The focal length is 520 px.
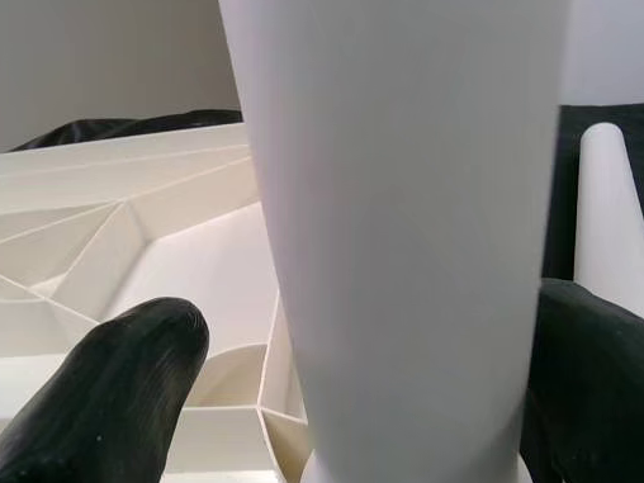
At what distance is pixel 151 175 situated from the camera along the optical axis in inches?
13.18

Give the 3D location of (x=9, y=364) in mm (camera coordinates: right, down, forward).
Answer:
(-136, 53, 215)

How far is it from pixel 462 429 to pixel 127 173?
319 mm

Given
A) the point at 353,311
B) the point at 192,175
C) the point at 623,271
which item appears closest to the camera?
the point at 353,311

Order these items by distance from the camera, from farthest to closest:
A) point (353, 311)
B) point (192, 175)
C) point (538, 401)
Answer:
point (192, 175)
point (538, 401)
point (353, 311)

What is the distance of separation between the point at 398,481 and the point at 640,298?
0.161m

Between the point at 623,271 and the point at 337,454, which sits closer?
the point at 337,454

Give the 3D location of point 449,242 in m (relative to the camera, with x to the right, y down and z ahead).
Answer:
(0.014, 0.000, 0.055)

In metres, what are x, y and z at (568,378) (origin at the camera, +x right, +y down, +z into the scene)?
(0.036, 0.020, 0.075)

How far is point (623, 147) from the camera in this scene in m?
0.340

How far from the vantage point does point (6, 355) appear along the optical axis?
8.88 inches

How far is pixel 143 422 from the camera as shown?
0.070 meters

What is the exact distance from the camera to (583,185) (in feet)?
0.939

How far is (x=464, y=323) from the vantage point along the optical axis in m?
0.061

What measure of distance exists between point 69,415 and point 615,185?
0.292 m

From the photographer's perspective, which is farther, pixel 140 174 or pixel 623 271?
pixel 140 174

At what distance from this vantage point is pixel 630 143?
1.190 feet

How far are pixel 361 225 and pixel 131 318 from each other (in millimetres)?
46

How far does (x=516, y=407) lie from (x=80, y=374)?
6.1cm

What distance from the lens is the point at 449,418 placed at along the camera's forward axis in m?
0.068

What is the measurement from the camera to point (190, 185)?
1.030 ft

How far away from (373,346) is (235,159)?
0.279 meters

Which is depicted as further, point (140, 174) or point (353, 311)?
point (140, 174)
